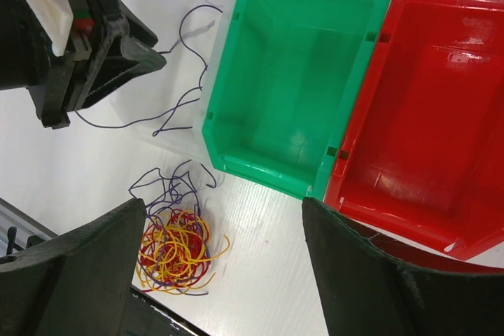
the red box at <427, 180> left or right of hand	Right.
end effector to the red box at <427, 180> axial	9 cm.
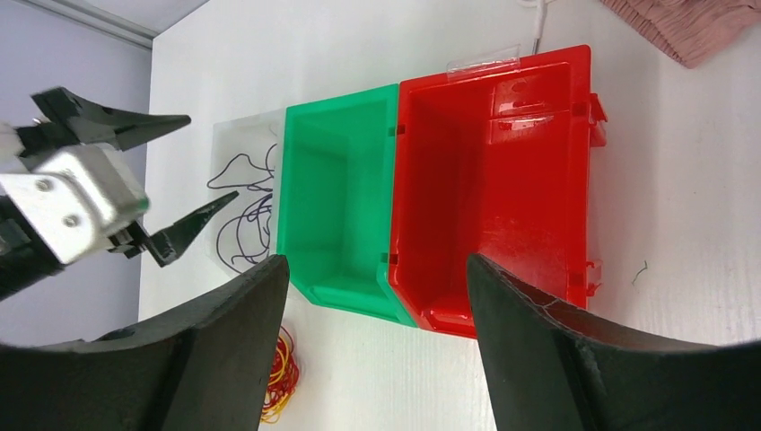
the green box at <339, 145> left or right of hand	Left.
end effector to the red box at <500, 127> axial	16 cm.
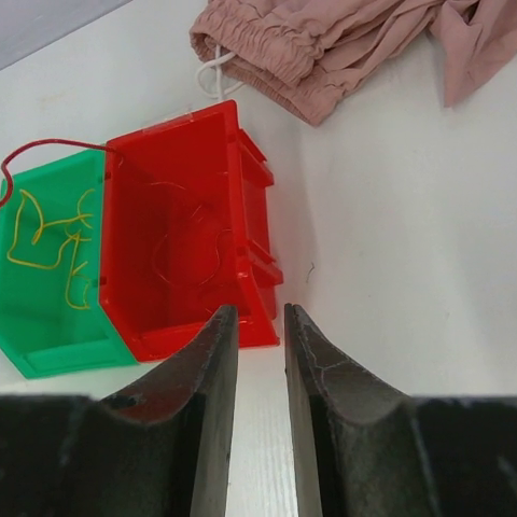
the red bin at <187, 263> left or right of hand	Left.
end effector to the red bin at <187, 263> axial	18 cm.
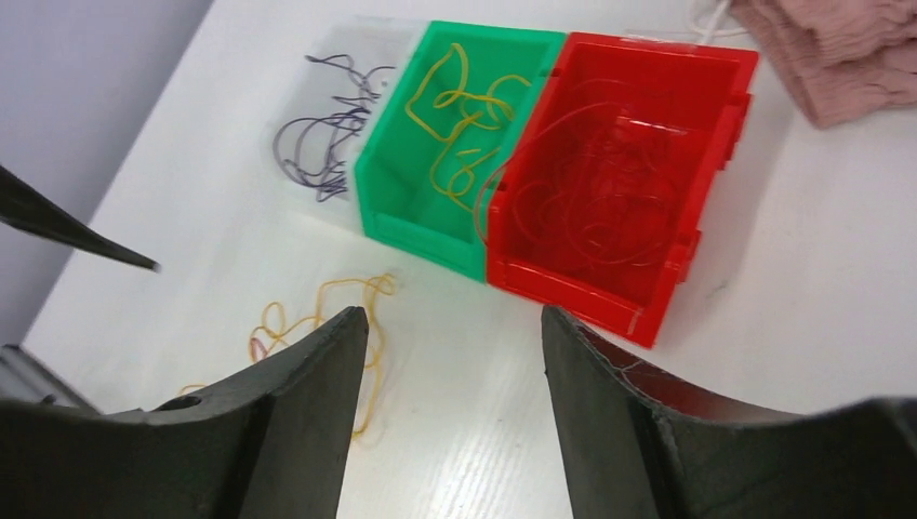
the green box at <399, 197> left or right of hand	Left.
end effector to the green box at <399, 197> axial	21 cm.
